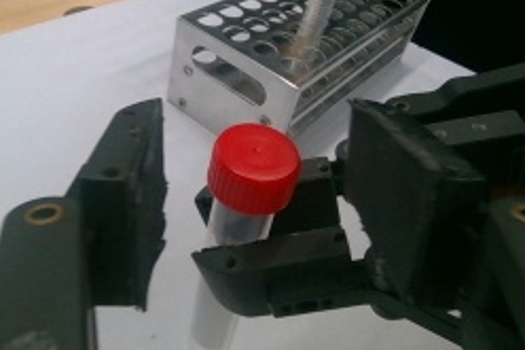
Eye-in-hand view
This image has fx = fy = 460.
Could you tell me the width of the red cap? about 1.9 centimetres
